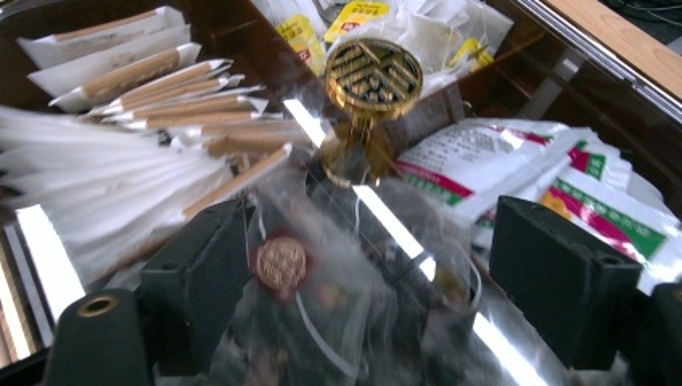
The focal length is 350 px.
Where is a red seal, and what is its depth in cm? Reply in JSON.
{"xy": [279, 262], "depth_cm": 11.0}
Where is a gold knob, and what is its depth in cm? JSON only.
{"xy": [372, 76], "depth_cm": 11.4}
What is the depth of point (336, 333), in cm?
10.3
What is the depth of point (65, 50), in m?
0.15
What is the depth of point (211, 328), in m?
0.07
